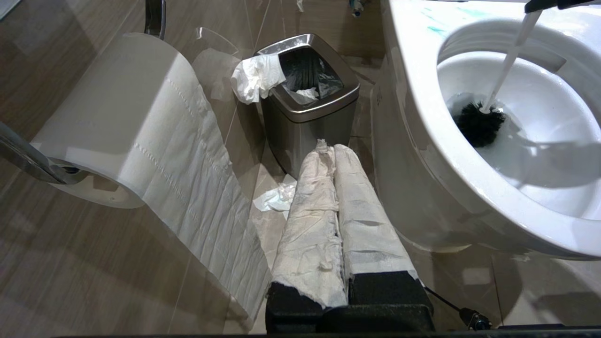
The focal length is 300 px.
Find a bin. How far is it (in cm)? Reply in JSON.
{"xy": [301, 121], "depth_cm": 62.5}
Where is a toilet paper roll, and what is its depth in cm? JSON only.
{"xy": [132, 129], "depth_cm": 17.9}
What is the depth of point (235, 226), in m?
0.376
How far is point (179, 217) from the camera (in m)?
0.229
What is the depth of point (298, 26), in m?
1.062
